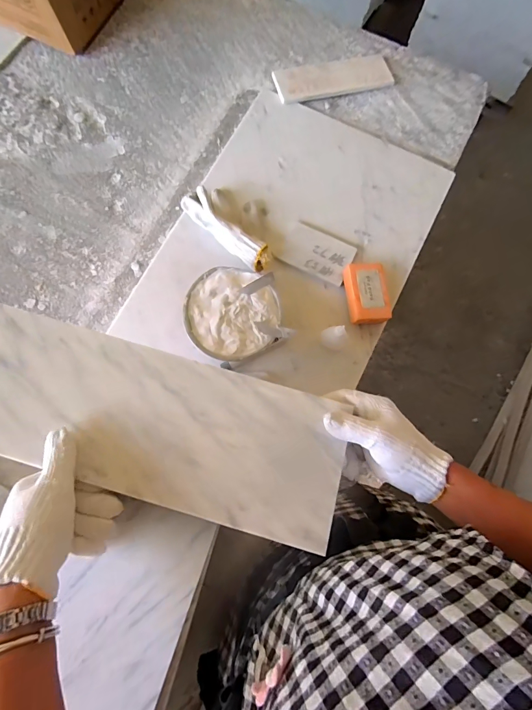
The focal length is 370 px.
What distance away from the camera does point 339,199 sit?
2.126 ft

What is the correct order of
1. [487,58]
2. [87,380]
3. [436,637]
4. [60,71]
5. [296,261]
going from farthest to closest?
[487,58], [60,71], [296,261], [87,380], [436,637]

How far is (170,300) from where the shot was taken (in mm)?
608

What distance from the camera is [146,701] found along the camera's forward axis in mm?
348

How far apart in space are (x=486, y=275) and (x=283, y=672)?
70.26 inches

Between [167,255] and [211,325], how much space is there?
169 millimetres

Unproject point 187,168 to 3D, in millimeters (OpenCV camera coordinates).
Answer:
(-144, -340, 666)

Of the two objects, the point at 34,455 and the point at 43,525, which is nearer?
the point at 43,525

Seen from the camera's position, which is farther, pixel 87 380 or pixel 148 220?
pixel 148 220

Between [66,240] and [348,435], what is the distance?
57.6cm

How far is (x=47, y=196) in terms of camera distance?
0.647m

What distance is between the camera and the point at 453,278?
1414 millimetres

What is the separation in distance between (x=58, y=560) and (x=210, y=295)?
0.374 meters

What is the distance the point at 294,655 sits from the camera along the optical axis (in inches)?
9.94

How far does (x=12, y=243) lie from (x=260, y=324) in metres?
0.462

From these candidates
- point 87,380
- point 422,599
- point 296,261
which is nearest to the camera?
point 422,599

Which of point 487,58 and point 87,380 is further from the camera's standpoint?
point 487,58

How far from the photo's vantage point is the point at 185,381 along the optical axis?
40.1 cm

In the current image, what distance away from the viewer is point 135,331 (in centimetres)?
59.0

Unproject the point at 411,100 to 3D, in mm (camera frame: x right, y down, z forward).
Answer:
(280, -491, 705)

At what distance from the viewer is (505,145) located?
1.504 m

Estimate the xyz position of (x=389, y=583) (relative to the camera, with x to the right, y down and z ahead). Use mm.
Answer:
(86, 159, 254)

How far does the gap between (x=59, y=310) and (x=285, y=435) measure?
457 millimetres
